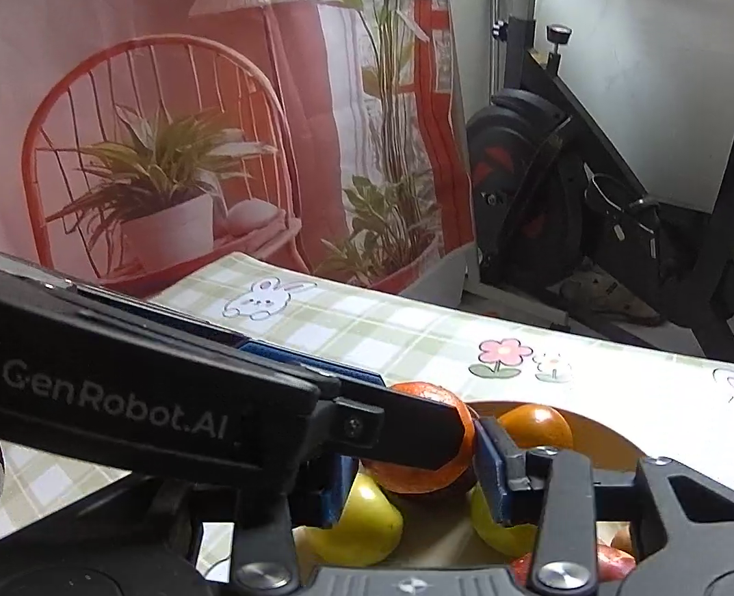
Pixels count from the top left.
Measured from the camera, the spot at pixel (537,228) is 115.0 cm away.
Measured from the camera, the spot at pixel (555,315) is 119.0 cm away.
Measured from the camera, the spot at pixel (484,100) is 135.8 cm away.
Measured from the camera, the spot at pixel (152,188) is 66.9 cm away.
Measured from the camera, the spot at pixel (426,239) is 111.6 cm away.
